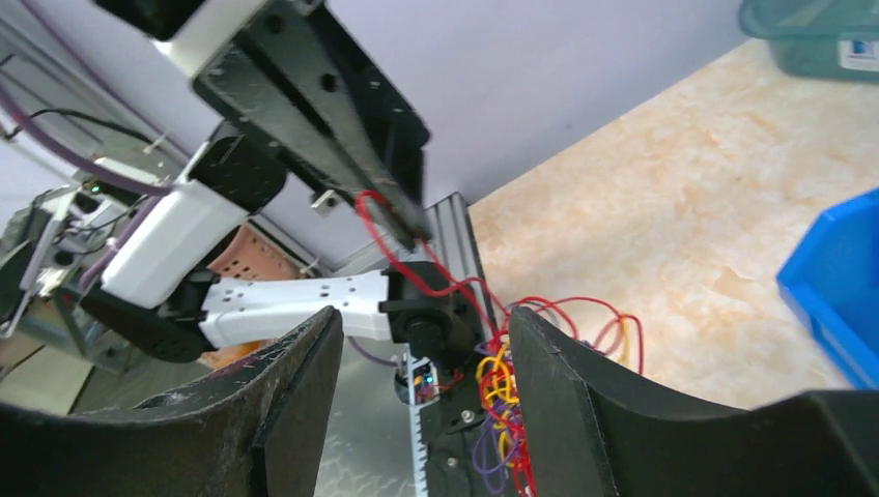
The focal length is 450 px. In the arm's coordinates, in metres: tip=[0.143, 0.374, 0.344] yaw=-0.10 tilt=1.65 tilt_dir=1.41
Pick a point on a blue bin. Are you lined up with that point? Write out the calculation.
Blue bin: pixel (828, 276)
Going straight down, the gripper lands: below the picture
Error right in the picture ≈ 0.188 m
Error up in the picture ≈ 0.136 m
Picture right, in the arm's axes = (cos(yaw), sin(yaw)) = (cos(-0.10), sin(-0.10)) = (0.995, -0.100)
Picture up, in the arm's axes = (-sin(yaw), cos(yaw)) = (0.100, 0.995)
Move = error right * picture right + error up * picture up = 0.188 * (0.995, -0.100) + 0.136 * (0.100, 0.995) = (0.201, 0.117) m
New position = tip + move = (0.143, 0.374) + (0.201, 0.117) = (0.344, 0.491) m
Length of the move = sqrt(0.201^2 + 0.117^2) = 0.233 m
Lined up (within 0.02 m)? 0.233 >= 0.02, so no
